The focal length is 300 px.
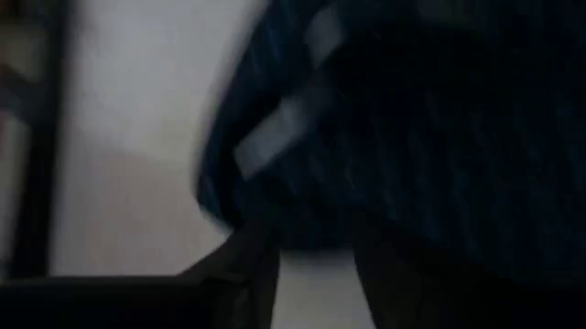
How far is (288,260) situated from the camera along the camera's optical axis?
0.182 meters

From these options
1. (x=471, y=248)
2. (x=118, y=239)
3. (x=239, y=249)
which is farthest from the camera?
(x=118, y=239)

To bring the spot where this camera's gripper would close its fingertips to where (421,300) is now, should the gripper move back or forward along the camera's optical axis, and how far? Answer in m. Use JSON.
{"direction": "back", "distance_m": 0.049}

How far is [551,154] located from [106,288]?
0.193 m

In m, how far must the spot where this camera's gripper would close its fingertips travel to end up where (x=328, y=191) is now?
0.069

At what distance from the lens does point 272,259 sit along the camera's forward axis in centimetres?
8.2

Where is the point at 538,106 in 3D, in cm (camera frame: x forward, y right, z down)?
(15.9, 13.2, -3.3)

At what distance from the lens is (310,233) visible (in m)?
0.176

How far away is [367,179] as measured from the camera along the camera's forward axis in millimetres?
172

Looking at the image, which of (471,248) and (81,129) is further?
(81,129)

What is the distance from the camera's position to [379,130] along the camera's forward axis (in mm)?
176

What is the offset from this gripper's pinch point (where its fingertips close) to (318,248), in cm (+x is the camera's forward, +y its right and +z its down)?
(6.2, 0.3, 2.8)

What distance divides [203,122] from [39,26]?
0.673 feet

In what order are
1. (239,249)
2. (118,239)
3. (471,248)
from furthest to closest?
(118,239), (471,248), (239,249)

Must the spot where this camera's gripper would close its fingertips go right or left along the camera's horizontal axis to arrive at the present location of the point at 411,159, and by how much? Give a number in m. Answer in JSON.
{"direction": "right", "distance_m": 0.056}

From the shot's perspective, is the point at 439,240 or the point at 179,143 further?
the point at 179,143

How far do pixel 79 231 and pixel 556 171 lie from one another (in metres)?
0.319

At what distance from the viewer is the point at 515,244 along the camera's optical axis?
144 mm

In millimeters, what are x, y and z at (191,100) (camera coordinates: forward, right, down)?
(240, -84, -54)

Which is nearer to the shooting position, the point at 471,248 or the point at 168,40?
the point at 471,248

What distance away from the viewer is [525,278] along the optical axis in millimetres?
142

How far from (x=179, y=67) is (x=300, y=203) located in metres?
0.166

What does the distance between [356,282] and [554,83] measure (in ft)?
0.506

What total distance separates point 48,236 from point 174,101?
5.76 inches

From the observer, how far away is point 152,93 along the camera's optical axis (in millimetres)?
254

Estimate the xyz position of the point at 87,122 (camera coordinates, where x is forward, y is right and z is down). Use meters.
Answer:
(0.265, -0.188, -0.041)

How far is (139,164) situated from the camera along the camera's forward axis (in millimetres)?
236
